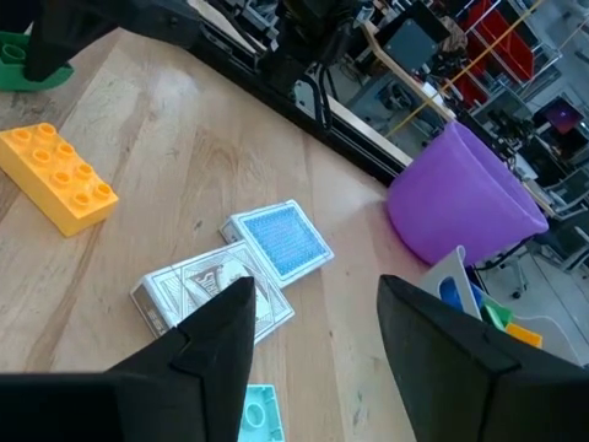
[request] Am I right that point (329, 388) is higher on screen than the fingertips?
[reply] No.
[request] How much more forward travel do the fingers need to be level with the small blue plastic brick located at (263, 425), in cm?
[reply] 6.7 centimetres from the fingertips.
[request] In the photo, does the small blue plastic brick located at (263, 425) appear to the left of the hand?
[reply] yes
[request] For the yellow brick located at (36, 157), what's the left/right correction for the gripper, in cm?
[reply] 13.9 centimetres left or so.
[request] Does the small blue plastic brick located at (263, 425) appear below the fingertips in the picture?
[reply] Yes.
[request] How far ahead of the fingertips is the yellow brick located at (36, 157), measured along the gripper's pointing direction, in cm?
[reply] Roughly 11.2 centimetres.
